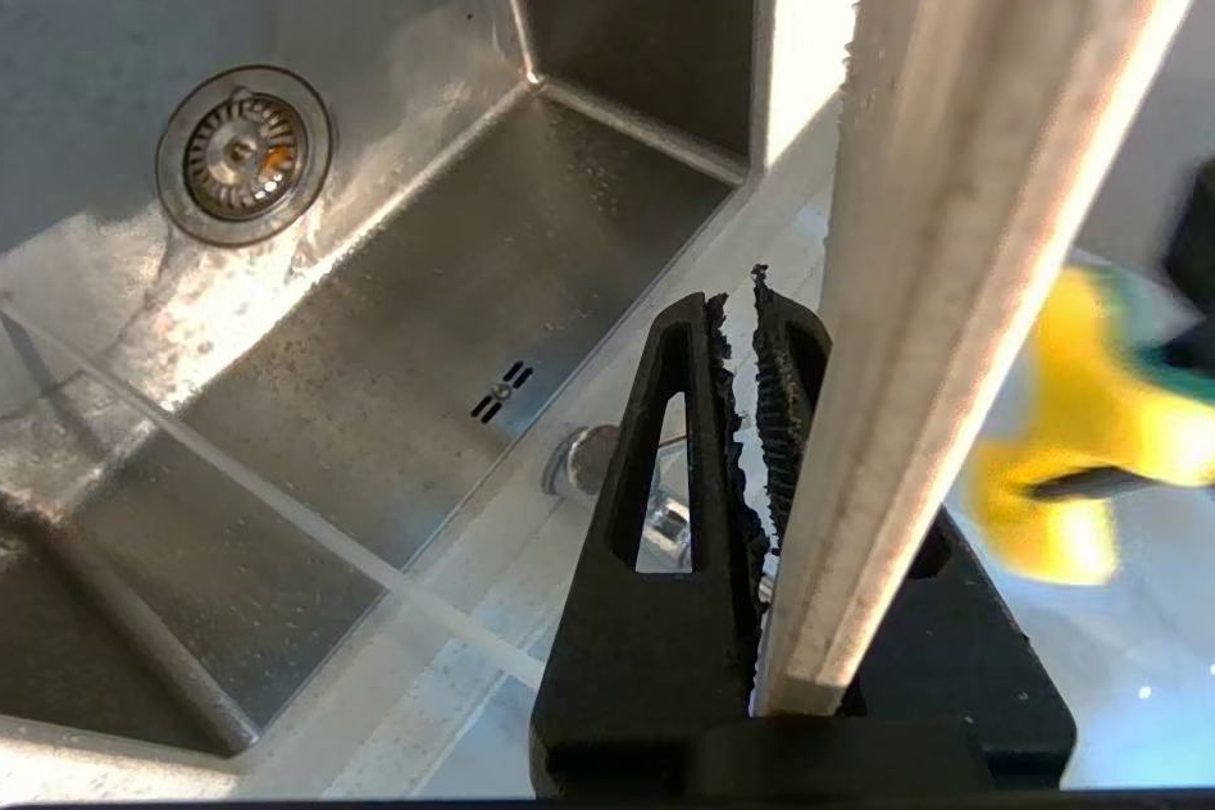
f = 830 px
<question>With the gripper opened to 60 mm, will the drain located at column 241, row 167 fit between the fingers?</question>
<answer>No.</answer>
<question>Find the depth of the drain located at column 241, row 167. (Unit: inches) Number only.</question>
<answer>19.9</answer>
